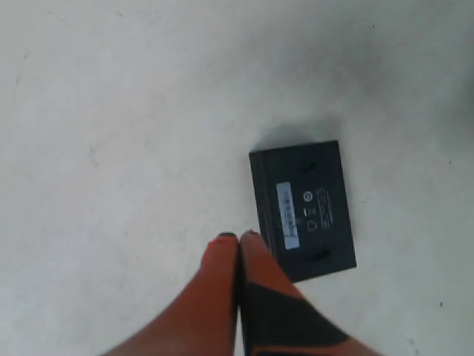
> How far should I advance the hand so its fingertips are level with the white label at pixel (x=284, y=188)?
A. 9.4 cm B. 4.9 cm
A
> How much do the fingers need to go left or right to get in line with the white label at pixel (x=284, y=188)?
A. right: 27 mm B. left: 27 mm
A
